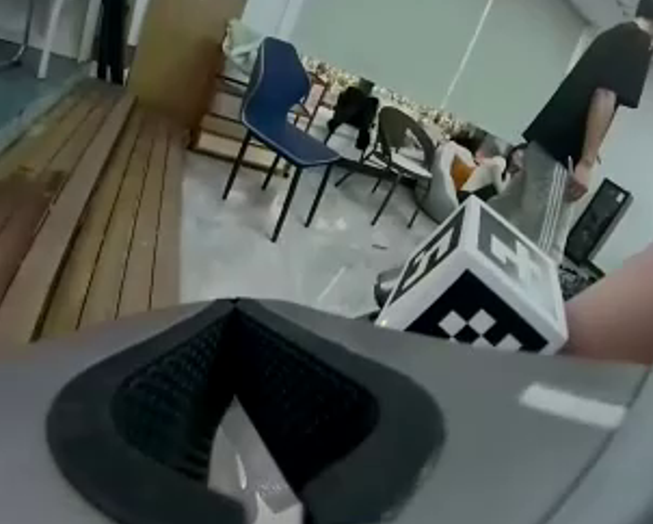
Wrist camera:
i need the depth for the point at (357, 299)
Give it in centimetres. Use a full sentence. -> The camera is separated from the point at (357, 299) by 154.6 centimetres.
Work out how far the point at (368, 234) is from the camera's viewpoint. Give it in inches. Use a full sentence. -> The camera is separated from the point at (368, 234) by 81.5 inches.
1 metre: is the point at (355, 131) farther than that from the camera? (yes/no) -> yes
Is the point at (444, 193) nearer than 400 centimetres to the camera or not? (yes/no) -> yes
